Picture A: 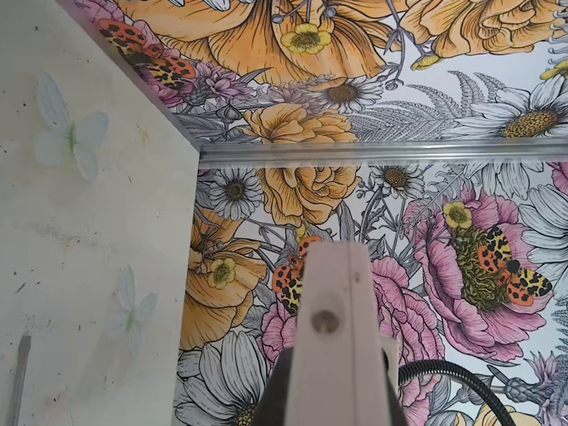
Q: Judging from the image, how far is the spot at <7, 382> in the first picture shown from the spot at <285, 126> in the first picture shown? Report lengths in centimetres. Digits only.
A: 51.4
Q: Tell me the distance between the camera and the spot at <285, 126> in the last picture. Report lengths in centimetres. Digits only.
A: 68.9
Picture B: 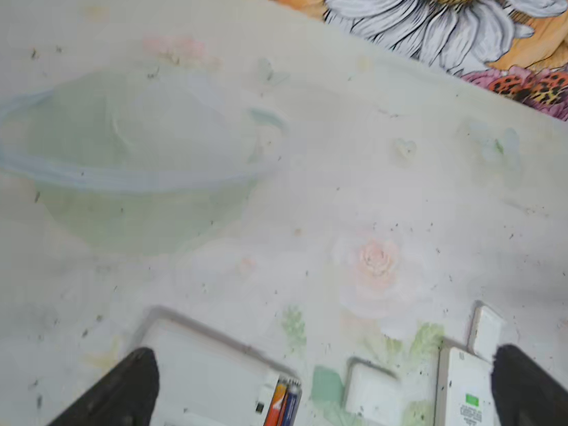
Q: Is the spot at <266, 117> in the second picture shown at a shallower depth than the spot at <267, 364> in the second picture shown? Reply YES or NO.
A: NO
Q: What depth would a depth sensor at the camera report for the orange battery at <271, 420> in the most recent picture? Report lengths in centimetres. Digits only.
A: 28.0
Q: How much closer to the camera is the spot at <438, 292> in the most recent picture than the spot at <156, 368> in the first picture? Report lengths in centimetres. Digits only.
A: 21.1
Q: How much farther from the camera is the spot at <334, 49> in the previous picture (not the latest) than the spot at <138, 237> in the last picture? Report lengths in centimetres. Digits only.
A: 14.3
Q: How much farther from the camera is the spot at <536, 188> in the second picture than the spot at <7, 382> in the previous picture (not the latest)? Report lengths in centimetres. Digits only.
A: 15.6
